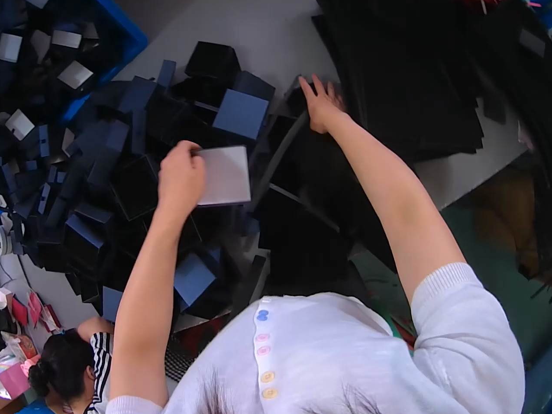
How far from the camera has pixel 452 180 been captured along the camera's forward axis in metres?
0.570

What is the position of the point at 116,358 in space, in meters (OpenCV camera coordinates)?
(-0.204, 0.195, 0.259)

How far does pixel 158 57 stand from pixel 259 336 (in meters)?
0.714

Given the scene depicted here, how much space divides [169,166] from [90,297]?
0.448m

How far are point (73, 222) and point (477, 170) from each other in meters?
0.936

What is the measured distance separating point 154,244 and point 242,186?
154mm

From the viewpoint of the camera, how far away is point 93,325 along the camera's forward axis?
0.571 meters

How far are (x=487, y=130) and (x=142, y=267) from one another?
0.863m

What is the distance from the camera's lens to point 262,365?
8.98 inches

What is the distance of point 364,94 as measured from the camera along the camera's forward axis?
423mm

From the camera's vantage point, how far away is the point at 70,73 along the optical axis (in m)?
0.476

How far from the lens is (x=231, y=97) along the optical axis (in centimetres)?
47.5

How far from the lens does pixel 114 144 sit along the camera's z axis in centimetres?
35.6

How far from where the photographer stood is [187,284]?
0.501 metres

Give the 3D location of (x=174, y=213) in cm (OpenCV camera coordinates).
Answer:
(-13.0, 0.8, 32.8)

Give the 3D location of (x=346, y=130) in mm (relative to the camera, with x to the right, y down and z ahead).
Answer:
(119, -129, 428)

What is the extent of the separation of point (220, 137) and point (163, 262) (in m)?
0.272

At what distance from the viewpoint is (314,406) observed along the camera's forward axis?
0.160 m
